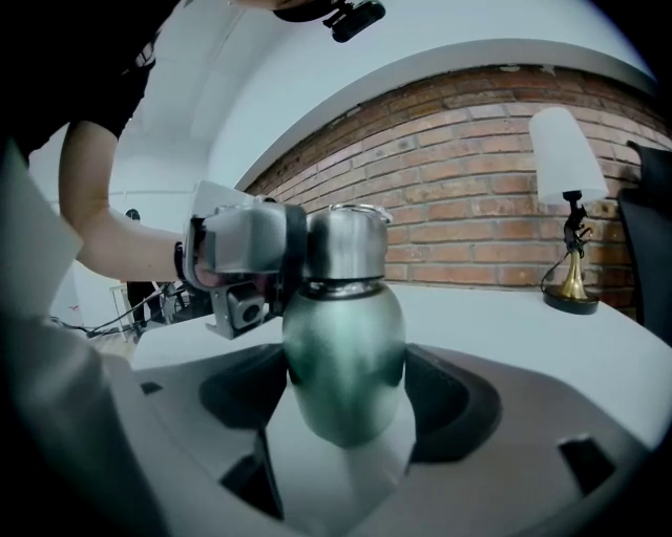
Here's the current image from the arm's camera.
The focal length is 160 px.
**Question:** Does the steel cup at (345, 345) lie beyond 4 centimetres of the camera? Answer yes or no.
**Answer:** yes

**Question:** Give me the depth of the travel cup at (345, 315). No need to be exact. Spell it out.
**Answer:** seven centimetres

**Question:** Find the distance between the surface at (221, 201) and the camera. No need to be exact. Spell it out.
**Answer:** eleven centimetres

